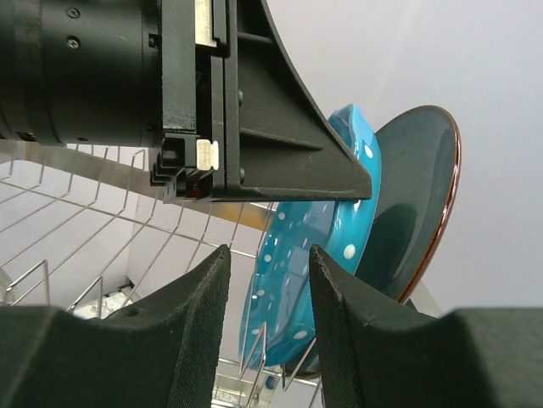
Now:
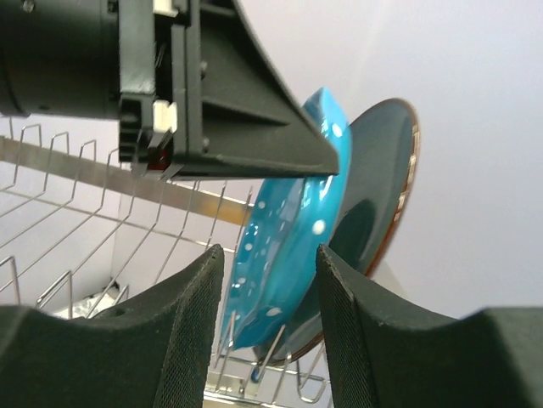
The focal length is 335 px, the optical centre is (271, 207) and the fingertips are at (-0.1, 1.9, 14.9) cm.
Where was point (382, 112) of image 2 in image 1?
[415, 119]
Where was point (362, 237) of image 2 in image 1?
[397, 251]
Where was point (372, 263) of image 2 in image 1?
[411, 281]
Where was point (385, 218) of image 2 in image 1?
[425, 231]
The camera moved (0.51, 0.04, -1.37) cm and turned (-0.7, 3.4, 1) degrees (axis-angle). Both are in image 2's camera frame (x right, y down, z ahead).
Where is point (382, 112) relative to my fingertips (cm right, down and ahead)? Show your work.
Same point in image 1: (415, 119)
Lens distortion: small
With the camera's turn undone = (415, 119) rotated by (0.7, -3.4, -1) degrees = (391, 114)
Disparity in x = 391 - 382 = 9 px, too small to triangulate
Estimated depth ≈ 24.1 cm
Right of the camera = (x - centre x) · depth / focal length = (382 - 271) · 24.1 / 335 = 8.0 cm
Down from the camera = (y - centre y) · depth / focal length = (112 - 207) · 24.1 / 335 = -6.8 cm
From the fingertips = (right, down, depth) - fingertips = (8.0, -6.8, 24.1) - (-0.1, 1.9, 14.9) = (8.1, -8.7, 9.2) cm
Between the fingers? no
